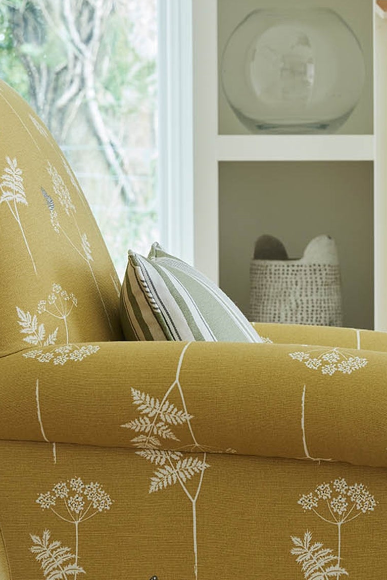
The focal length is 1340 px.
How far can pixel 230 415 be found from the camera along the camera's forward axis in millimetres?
1443

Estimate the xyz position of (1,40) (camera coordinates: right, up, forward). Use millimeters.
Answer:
(-446, 581, 3137)

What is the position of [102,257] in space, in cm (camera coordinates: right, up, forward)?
(-13, 5, 191)

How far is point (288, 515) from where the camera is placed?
1.48 m

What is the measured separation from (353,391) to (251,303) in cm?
152

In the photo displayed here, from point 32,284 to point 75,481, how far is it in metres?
0.24

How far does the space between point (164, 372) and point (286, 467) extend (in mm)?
173

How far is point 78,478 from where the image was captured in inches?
59.3

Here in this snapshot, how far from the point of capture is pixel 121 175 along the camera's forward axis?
123 inches

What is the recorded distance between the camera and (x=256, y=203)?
3150 mm

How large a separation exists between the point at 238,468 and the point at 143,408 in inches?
5.1

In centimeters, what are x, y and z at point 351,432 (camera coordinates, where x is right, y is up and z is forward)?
(17, -15, 142)

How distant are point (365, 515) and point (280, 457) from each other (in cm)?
11

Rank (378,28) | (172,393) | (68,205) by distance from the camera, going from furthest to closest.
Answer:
(378,28) → (68,205) → (172,393)

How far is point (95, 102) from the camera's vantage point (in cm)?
312

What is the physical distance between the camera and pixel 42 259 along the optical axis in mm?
1629

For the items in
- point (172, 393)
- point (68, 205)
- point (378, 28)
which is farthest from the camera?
point (378, 28)

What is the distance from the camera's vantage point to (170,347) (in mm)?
1511

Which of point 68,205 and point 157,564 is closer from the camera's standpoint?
point 157,564

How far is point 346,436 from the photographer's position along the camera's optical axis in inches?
56.2

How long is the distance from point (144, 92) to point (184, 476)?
1763 millimetres

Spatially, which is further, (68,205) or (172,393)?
(68,205)

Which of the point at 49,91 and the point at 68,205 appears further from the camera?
the point at 49,91
